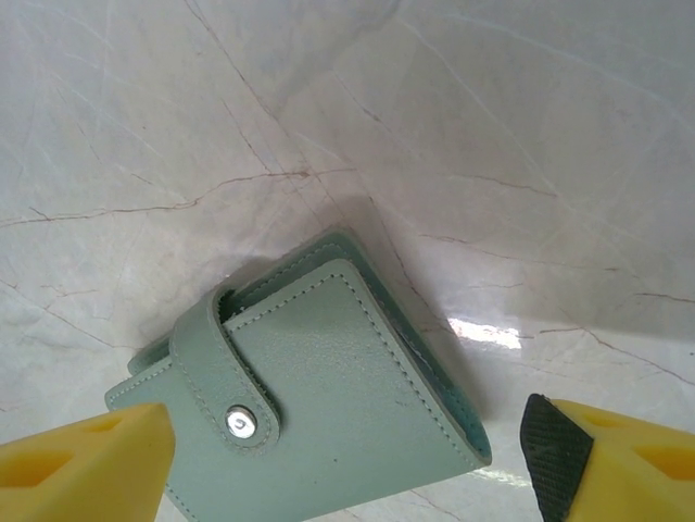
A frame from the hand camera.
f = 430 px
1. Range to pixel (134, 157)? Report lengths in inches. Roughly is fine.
5 in
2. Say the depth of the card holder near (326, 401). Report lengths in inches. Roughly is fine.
4 in
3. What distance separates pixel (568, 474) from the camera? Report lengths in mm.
76 mm
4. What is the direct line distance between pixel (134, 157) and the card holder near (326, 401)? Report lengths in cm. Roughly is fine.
9 cm
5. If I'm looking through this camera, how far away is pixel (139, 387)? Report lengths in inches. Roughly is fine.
5 in
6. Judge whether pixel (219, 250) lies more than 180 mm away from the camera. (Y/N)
N
